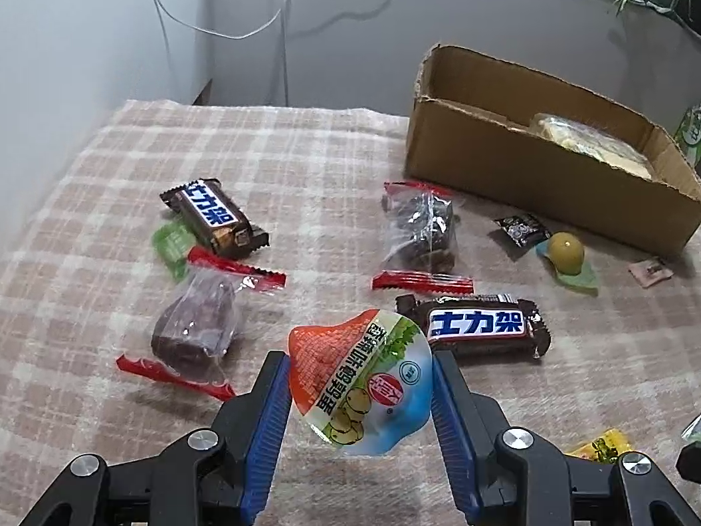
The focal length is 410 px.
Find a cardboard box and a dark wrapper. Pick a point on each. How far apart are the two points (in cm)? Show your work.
Cardboard box: pixel (469, 139), depth ≈ 26.2 cm
Dark wrapper: pixel (484, 323), depth ≈ 19.2 cm
Offset in the image plane ≈ 11.2 cm
Depth offset = 26.2 - 19.2 = 7.0 cm
Straight-line distance = √(offset in the image plane² + depth offset²) = √(11.2² + 7.0²) = 13.2 cm
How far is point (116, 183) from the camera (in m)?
0.260
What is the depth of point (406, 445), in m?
0.162
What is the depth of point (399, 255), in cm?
23.6
